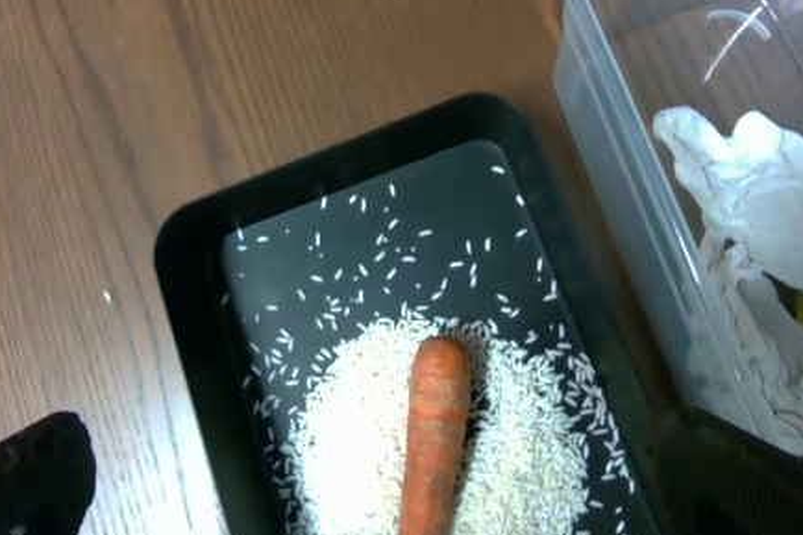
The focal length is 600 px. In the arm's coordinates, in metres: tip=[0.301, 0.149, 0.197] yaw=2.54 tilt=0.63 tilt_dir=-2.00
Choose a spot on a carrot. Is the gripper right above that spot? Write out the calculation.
Carrot: at (441, 378)
Spot straight below the gripper: (415, 371)
Gap right in the image ≈ 0.012 m
Gap up in the image ≈ -0.003 m
Image right, in the arm's axes = (cos(yaw), sin(yaw)) = (cos(2.54), sin(2.54)) = (-0.824, 0.566)
Image up, in the arm's axes = (-sin(yaw), cos(yaw)) = (-0.566, -0.824)
Move = gap right × image right + gap up × image up = 0.012 × (-0.824, 0.566) + (-0.003) × (-0.566, -0.824) = (-0.008, 0.009) m
New position = tip + move = (0.301, 0.149) + (-0.008, 0.009) = (0.293, 0.158) m
Distance to move = √((-0.008)² + 0.009²) = 0.012 m
Lined up (within 0.02 m)? 0.012 < 0.02, so yes
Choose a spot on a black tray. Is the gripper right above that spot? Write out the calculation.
Black tray: at (457, 158)
Spot straight below the gripper: (415, 371)
Gap right in the image ≈ 0.021 m
Gap up in the image ≈ 0.105 m
Image right, in the arm's axes = (cos(yaw), sin(yaw)) = (cos(2.54), sin(2.54)) = (-0.824, 0.566)
Image up, in the arm's axes = (-sin(yaw), cos(yaw)) = (-0.566, -0.824)
Move = gap right × image right + gap up × image up = 0.021 × (-0.824, 0.566) + 0.105 × (-0.566, -0.824) = (-0.077, -0.075) m
New position = tip + move = (0.301, 0.149) + (-0.077, -0.075) = (0.224, 0.074) m
Distance to move = √((-0.077)² + (-0.075)²) = 0.107 m
Lined up (within 0.02 m)? 0.107 ≥ 0.02, so no
